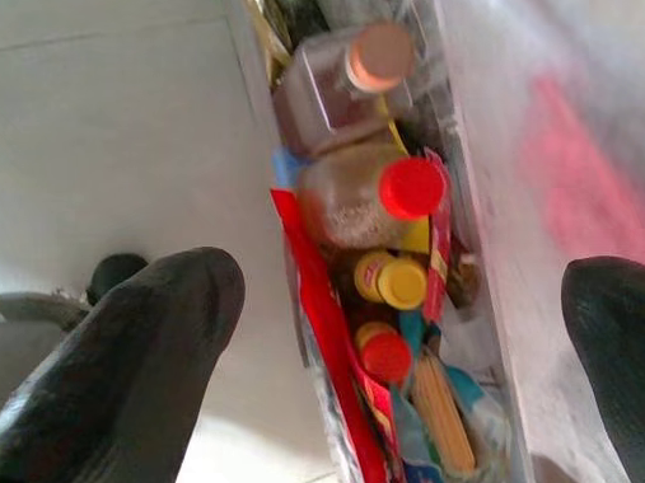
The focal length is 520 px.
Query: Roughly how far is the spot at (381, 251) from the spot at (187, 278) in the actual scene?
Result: 28.2 centimetres
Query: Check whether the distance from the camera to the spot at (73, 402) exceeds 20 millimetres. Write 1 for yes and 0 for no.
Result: 1
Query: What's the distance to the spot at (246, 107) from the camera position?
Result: 66.6 centimetres
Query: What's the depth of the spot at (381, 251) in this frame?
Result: 35.6 centimetres
